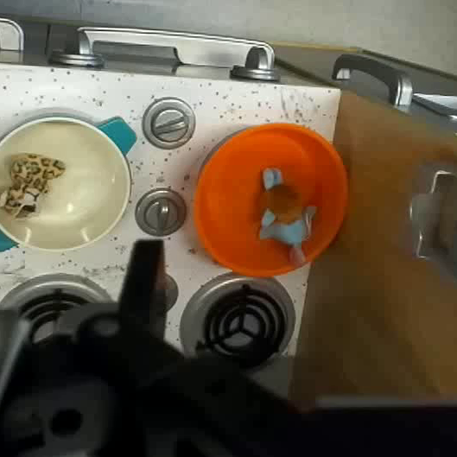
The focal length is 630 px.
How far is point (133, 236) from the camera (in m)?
0.664
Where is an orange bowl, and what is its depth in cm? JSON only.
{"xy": [231, 190], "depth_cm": 64.4}
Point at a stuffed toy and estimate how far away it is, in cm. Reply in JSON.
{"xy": [286, 212], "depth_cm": 65.1}
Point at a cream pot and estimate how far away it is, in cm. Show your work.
Pixel: (96, 183)
Edge pixels: (52, 251), (63, 117)
Size in the image = sqrt((63 - 52)^2 + (251 - 117)^2) = 134 px
Real size ≈ 12.3 cm
Depth = focal length * real size / size in the image = 630 * 12.3 / 134 = 57.8 cm
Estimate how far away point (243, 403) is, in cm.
8.7
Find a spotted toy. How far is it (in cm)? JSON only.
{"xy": [31, 175], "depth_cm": 56.4}
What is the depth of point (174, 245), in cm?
67.9
